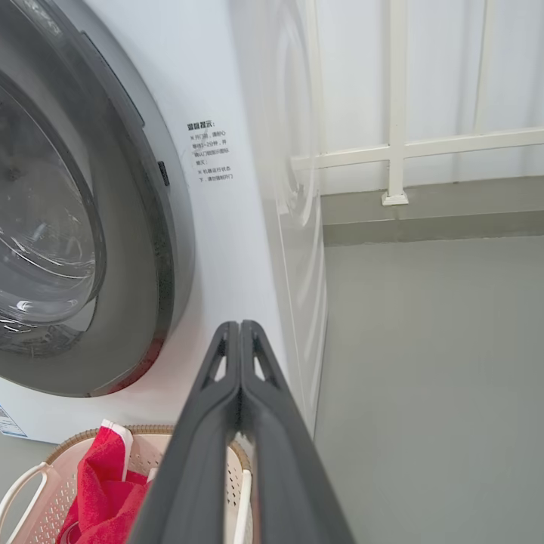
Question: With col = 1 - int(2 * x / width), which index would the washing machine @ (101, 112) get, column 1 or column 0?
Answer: Column 1

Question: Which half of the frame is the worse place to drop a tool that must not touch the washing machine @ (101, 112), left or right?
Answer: Left

